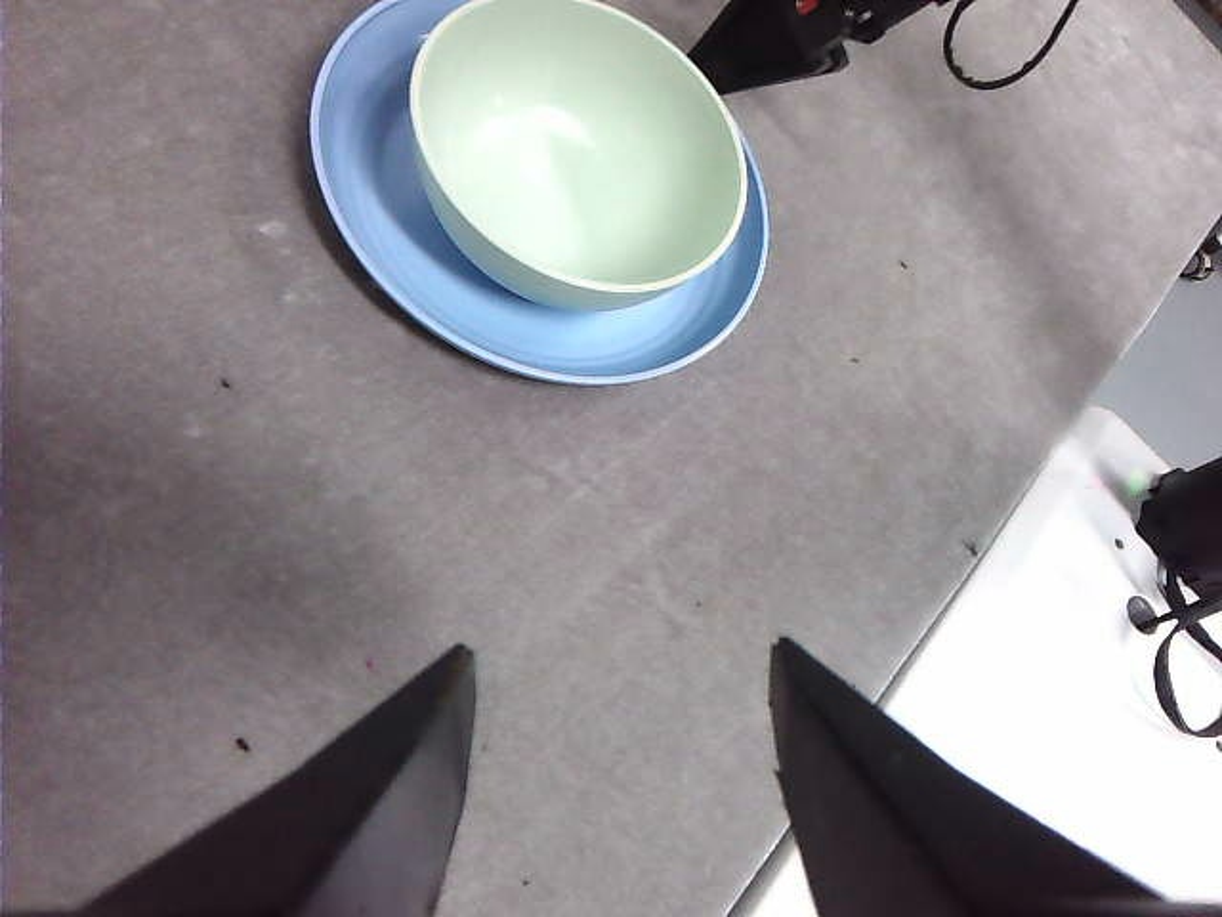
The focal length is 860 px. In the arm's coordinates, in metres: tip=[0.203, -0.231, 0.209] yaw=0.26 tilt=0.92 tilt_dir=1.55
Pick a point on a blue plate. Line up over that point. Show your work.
Blue plate: pixel (363, 142)
Spot straight below the gripper: (428, 821)
Error right in the picture: about -0.058 m
Error up in the picture: about 0.250 m
Picture right, in the arm's axes = (cos(yaw), sin(yaw)) = (cos(0.26), sin(0.26)) = (0.966, 0.257)
Picture up, in the arm's axes = (-sin(yaw), cos(yaw)) = (-0.257, 0.966)
Move = error right * picture right + error up * picture up = -0.058 * (0.966, 0.257) + 0.250 * (-0.257, 0.966) = (-0.120, 0.227) m
Target = tip + move = (0.203, -0.231) + (-0.120, 0.227) = (0.083, -0.004) m
Distance to move = sqrt((-0.120)^2 + 0.227^2) = 0.257 m
Already lined up (within 0.02 m)? 0.257 >= 0.02, so no
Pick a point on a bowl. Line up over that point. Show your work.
Bowl: pixel (583, 170)
Spot straight below the gripper: (428, 821)
Error right in the picture: about 0.038 m
Error up in the picture: about 0.281 m
Picture right, in the arm's axes = (cos(yaw), sin(yaw)) = (cos(0.26), sin(0.26)) = (0.966, 0.257)
Picture up, in the arm's axes = (-sin(yaw), cos(yaw)) = (-0.257, 0.966)
Move = error right * picture right + error up * picture up = 0.038 * (0.966, 0.257) + 0.281 * (-0.257, 0.966) = (-0.036, 0.281) m
Target = tip + move = (0.203, -0.231) + (-0.036, 0.281) = (0.167, 0.050) m
Distance to move = sqrt((-0.036)^2 + 0.281^2) = 0.283 m
Already lined up (within 0.02 m)? 0.283 >= 0.02, so no
